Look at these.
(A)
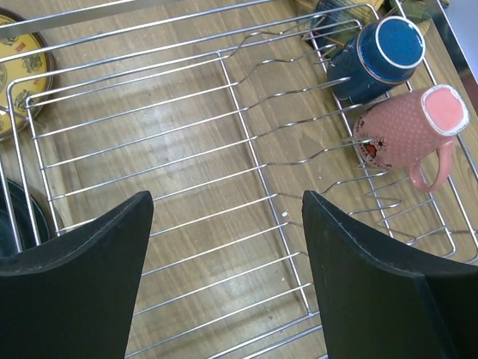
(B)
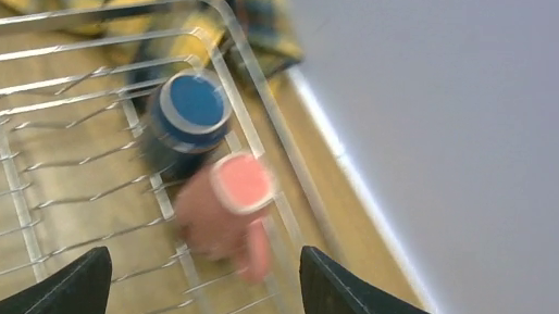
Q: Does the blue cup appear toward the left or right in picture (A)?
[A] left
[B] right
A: [B]
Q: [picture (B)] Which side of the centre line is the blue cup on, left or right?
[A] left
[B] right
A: [A]
